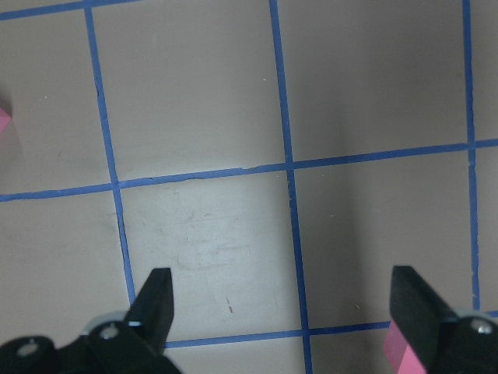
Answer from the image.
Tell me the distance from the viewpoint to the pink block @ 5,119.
It's roughly 48.5 centimeters from the lens.

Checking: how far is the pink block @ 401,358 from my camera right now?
About 46.8 centimeters from the camera.

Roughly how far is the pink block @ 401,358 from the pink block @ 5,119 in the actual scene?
About 61.0 centimeters, straight-line.

